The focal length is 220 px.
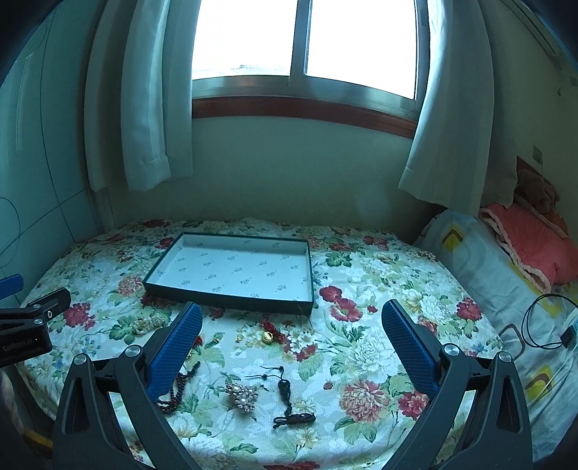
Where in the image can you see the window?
[303, 40]

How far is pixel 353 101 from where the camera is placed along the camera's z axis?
0.68 m

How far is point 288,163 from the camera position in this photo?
2.304 feet

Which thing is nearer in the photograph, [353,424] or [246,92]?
[353,424]

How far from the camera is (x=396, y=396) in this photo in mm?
235

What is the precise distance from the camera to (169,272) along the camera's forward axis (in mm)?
444

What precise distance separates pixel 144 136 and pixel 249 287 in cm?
48.2

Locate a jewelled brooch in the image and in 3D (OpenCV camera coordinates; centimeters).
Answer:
[242, 394], at (-6.2, 19.3, 22.7)

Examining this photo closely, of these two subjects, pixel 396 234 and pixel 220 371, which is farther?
pixel 396 234

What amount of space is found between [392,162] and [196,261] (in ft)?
2.34

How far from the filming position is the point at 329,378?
0.27 metres

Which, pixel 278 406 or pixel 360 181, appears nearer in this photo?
pixel 278 406

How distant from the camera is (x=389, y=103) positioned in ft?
2.26

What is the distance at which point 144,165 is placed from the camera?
1.564 ft

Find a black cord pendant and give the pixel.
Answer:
(289, 405)

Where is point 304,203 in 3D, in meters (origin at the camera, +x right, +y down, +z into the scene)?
(0.046, -0.137, 0.772)

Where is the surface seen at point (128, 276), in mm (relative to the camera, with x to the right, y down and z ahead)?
(-377, 80, 408)

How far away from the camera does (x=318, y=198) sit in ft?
2.51

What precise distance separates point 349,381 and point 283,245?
35.5 centimetres

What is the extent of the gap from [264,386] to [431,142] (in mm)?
703

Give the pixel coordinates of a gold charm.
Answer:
(267, 336)
